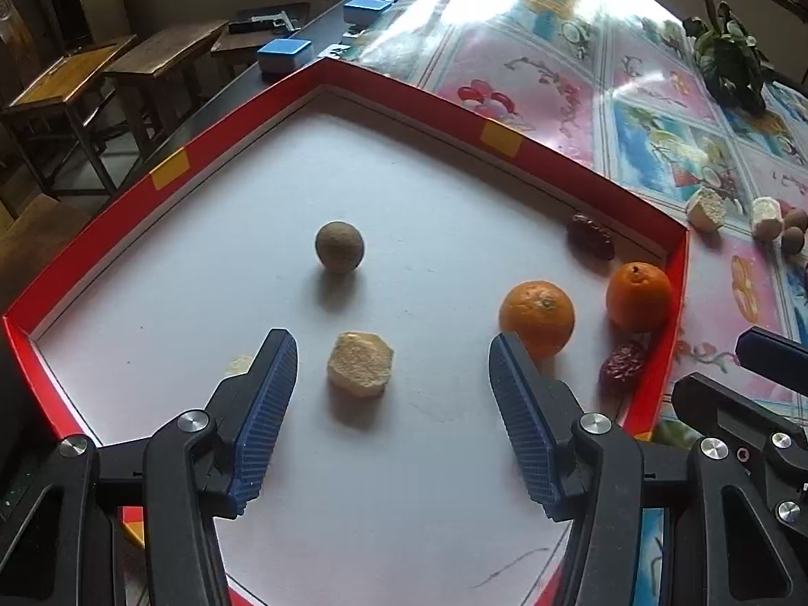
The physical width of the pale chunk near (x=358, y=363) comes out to 25mm.
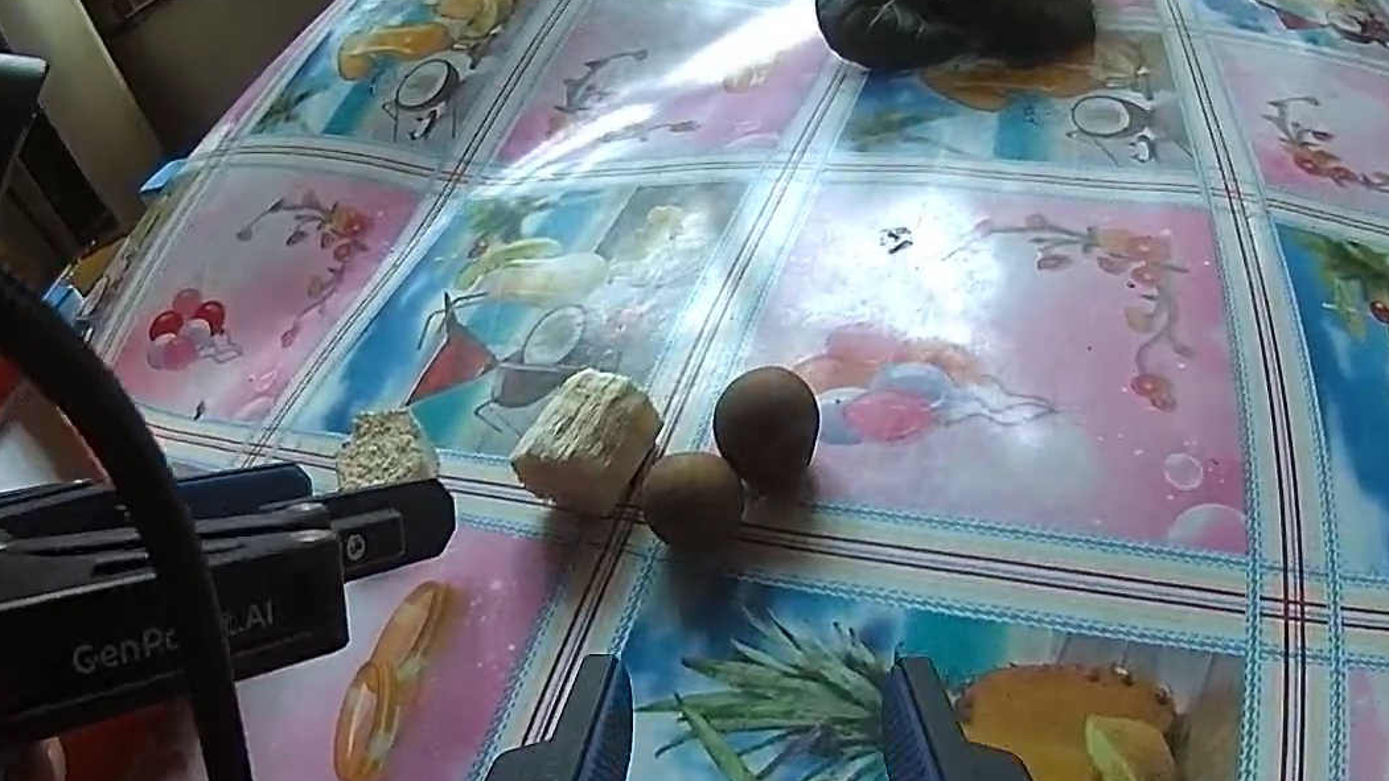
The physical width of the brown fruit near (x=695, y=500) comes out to 22mm.
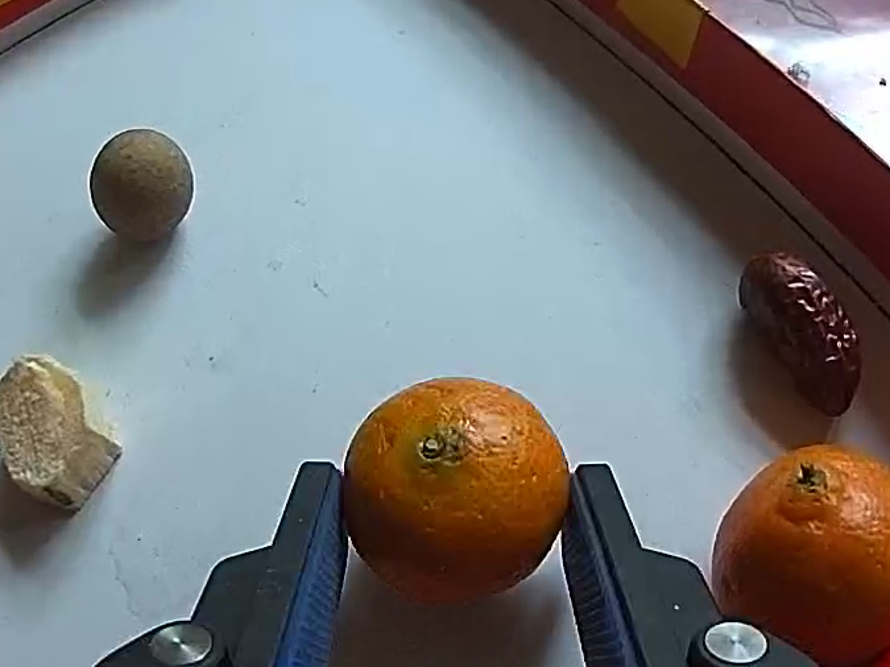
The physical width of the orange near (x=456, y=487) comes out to 32mm.
